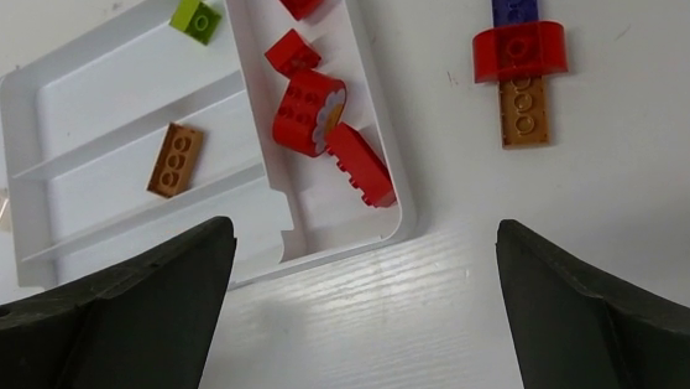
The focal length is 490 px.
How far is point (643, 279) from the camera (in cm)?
30.7
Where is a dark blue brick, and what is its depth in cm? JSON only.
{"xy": [515, 3], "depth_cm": 34.8}
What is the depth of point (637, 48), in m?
0.33
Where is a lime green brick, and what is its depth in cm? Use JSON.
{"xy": [193, 19], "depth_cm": 41.9}
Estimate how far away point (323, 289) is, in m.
0.37
